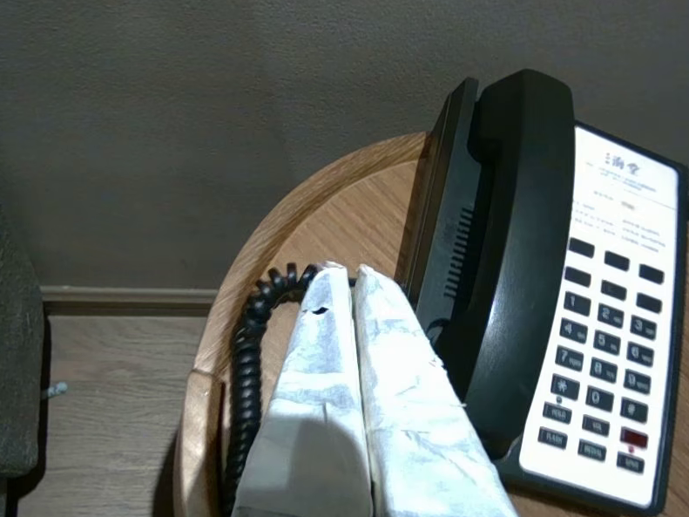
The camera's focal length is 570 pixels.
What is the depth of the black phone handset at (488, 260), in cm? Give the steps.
Actual span ≈ 7.6 cm
Edges: (413, 248), (561, 272)
Apparent span = √((561 − 413)² + (272 − 248)²) = 150 px
Distance from the camera = focal length × actual span / apparent span = 570 × 7.6 / 150 = 28.9 cm
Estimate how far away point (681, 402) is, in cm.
36.1
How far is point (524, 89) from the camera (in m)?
0.285
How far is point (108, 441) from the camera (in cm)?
81.6
